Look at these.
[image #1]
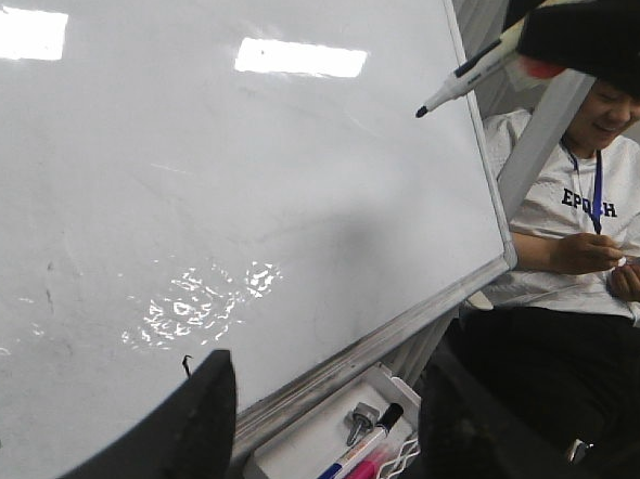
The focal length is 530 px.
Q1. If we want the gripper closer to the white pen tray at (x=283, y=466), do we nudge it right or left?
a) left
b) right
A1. a

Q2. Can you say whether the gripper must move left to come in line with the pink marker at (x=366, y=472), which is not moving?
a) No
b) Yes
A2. a

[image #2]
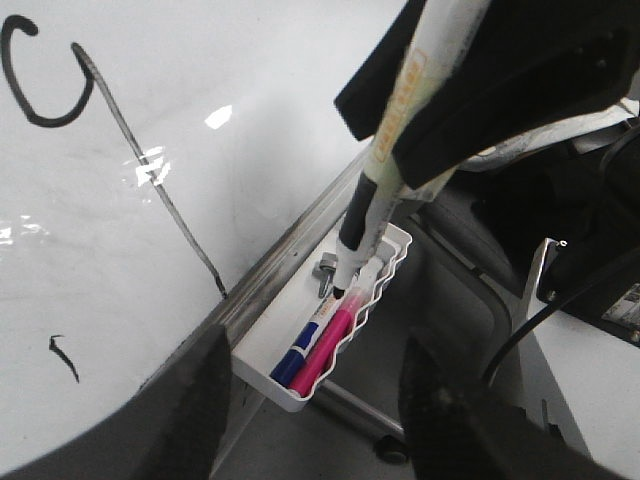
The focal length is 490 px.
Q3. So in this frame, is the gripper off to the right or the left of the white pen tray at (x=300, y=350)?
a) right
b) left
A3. a

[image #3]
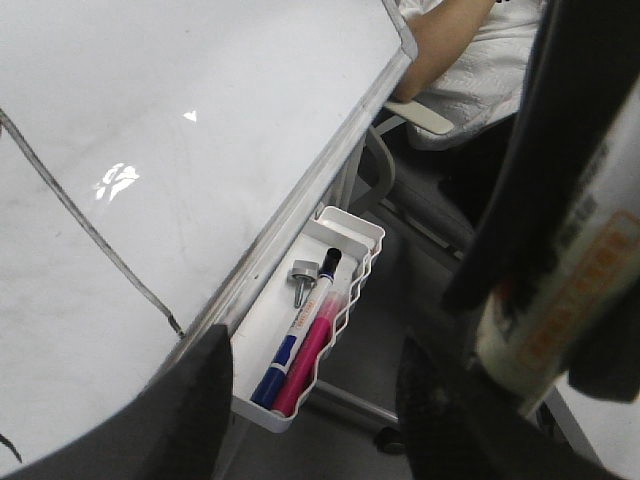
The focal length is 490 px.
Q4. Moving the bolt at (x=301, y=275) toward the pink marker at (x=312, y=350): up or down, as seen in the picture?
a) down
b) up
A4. a

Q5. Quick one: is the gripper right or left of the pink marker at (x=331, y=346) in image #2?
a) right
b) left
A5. b

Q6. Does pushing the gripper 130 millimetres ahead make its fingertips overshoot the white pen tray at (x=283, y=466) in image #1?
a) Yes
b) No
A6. b

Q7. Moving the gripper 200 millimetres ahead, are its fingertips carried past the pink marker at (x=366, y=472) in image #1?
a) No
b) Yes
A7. a

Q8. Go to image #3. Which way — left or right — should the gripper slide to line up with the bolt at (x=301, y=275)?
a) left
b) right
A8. a

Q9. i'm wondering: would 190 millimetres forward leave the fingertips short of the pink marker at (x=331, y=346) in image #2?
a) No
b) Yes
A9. b

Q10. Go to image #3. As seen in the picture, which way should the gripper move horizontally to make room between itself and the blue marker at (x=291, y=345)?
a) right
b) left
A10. a

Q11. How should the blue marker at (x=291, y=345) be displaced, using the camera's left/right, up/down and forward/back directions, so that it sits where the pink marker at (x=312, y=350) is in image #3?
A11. 18 millimetres to the right, 5 millimetres down, 1 millimetre forward

